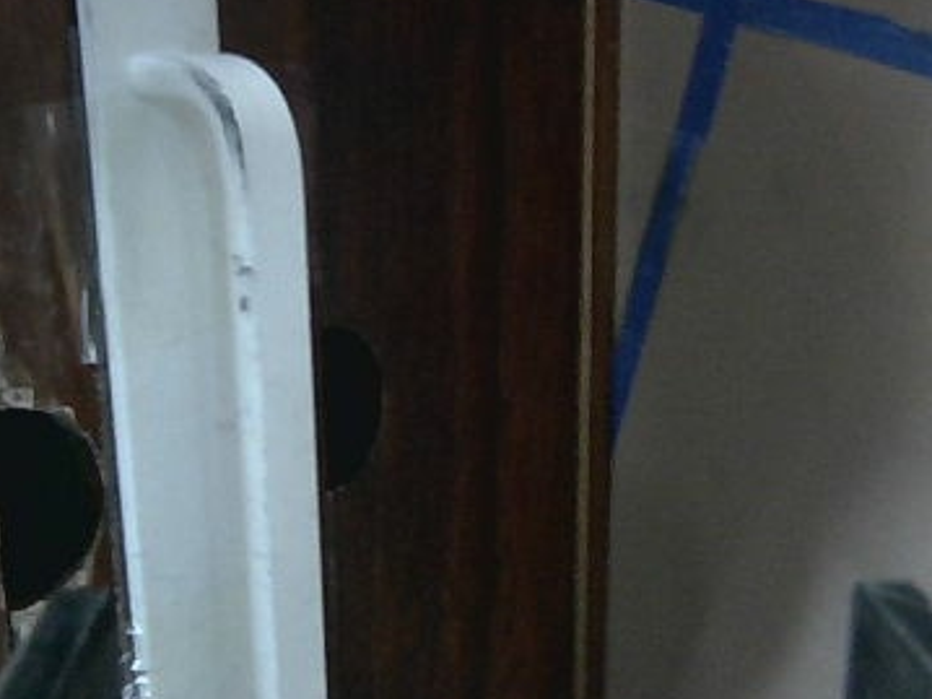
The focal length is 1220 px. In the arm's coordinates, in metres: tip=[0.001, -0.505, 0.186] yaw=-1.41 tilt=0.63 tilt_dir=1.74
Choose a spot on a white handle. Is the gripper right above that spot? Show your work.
White handle: pixel (196, 159)
Where the gripper would land: (885, 338)
Gap right in the image ≈ -0.074 m
Gap up in the image ≈ 0.054 m
Image right, in the arm's axes = (cos(yaw), sin(yaw)) = (cos(-1.41), sin(-1.41)) = (0.160, -0.987)
Image up, in the arm's axes = (-sin(yaw), cos(yaw)) = (0.987, 0.160)
Move = gap right · image right + gap up · image up = -0.074 · (0.160, -0.987) + 0.054 · (0.987, 0.160) = (0.041, 0.082) m
Goal = tip + move = (0.001, -0.505) + (0.041, 0.082) = (0.042, -0.423) m
Distance to move = √(0.041² + 0.082²) = 0.092 m
Lined up (within 0.02 m)? 0.092 ≥ 0.02, so no
